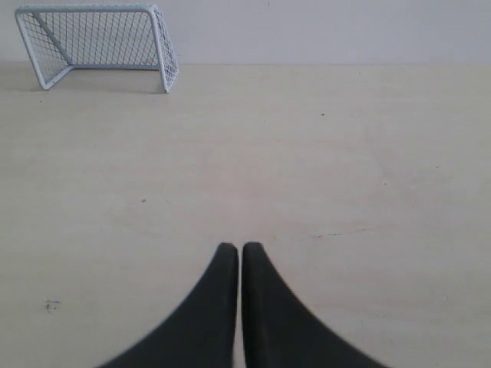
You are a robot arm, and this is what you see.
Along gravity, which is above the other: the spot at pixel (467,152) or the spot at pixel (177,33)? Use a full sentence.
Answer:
Of the spot at pixel (467,152) and the spot at pixel (177,33), the spot at pixel (177,33) is higher.
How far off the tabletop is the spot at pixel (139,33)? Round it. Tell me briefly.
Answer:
The spot at pixel (139,33) is 7 centimeters above the tabletop.
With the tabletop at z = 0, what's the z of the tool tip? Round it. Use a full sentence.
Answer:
To bring its tips level with the tabletop, the hand must descend 16 centimeters.
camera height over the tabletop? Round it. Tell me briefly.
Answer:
The lens's height over the tabletop is 26 centimeters.
